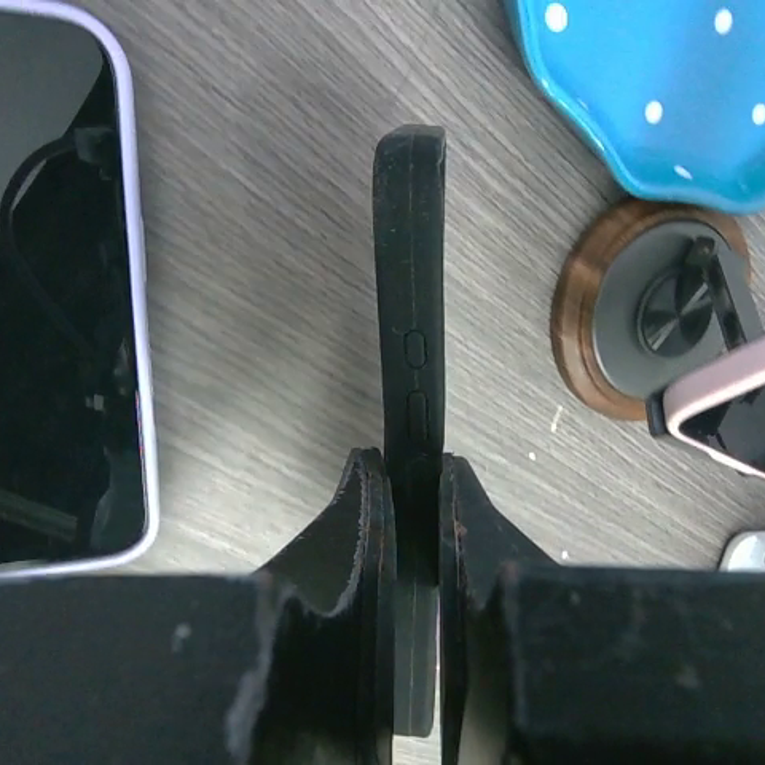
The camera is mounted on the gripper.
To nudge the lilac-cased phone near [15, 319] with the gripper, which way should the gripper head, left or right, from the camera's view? left
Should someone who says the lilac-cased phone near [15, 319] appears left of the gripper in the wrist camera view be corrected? no
